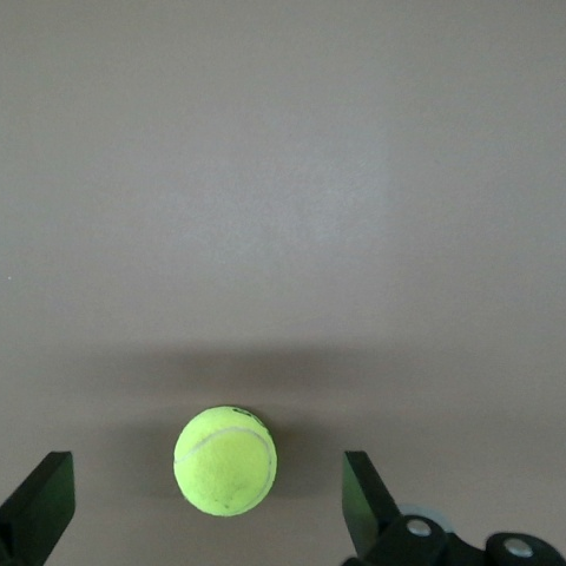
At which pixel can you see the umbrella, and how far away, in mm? I can't tell, because I don't see any umbrella.
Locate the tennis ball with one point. (x=225, y=460)
